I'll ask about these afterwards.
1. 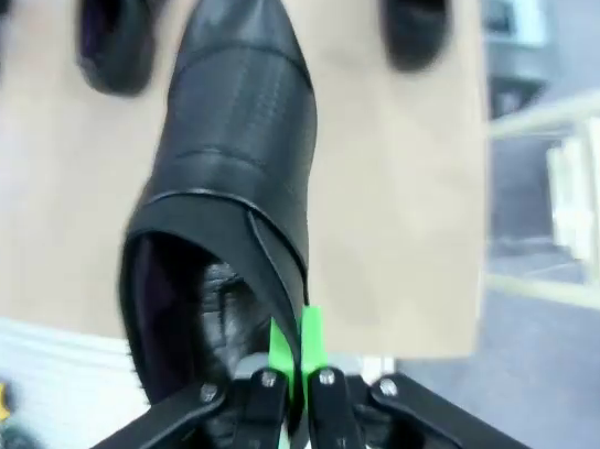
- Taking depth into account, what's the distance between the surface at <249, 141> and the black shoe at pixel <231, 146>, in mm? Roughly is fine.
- 7 millimeters
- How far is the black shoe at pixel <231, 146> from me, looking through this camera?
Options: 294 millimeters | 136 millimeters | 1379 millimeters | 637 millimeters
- 136 millimeters
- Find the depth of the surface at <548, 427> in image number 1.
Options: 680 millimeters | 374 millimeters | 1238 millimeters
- 1238 millimeters
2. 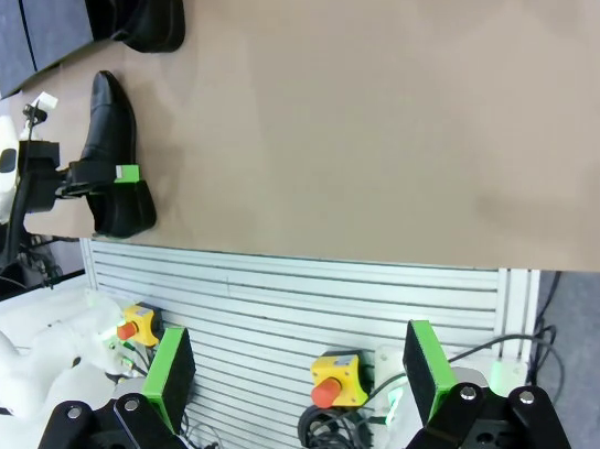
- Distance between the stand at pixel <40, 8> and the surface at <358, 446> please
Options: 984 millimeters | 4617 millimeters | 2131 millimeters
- 984 millimeters
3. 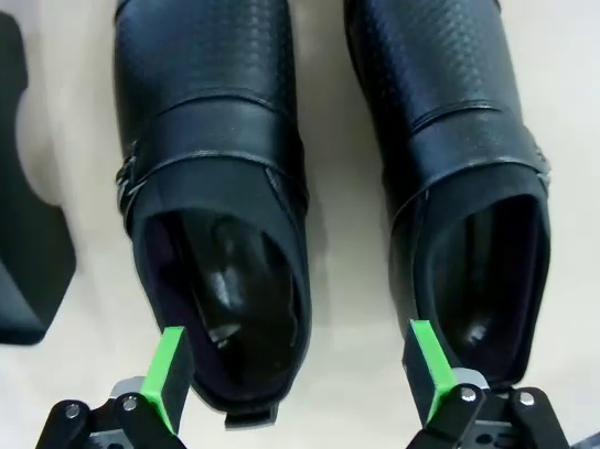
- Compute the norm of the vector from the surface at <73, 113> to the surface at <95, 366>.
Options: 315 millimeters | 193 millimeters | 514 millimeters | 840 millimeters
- 193 millimeters
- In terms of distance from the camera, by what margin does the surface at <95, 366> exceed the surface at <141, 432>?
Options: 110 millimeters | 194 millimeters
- 194 millimeters
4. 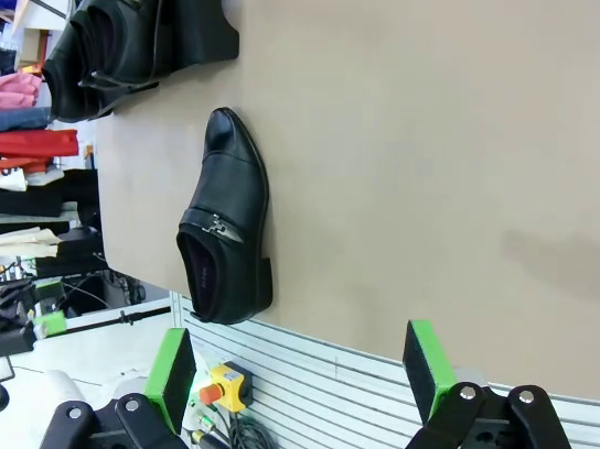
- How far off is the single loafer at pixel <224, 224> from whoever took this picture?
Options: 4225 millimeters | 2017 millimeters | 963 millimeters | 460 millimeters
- 460 millimeters
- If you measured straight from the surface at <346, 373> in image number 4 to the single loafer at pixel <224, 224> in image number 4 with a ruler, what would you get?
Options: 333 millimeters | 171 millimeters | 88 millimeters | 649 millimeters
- 333 millimeters
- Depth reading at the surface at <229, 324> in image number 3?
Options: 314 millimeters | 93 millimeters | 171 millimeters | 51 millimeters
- 171 millimeters
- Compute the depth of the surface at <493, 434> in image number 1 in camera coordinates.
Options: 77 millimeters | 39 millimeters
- 77 millimeters
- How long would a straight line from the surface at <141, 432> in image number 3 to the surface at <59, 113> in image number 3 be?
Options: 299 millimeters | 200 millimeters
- 200 millimeters
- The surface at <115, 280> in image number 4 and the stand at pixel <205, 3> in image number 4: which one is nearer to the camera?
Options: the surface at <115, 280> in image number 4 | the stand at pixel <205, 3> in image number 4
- the stand at pixel <205, 3> in image number 4
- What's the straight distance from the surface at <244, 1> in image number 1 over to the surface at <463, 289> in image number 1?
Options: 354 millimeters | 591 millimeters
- 354 millimeters
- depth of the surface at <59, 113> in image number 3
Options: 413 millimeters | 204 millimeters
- 204 millimeters
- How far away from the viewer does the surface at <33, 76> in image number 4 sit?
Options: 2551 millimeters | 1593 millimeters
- 1593 millimeters
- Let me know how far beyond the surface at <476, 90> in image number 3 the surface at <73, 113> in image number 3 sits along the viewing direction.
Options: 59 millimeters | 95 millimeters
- 59 millimeters
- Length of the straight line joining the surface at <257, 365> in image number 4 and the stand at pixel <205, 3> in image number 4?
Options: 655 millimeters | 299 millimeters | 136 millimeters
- 655 millimeters
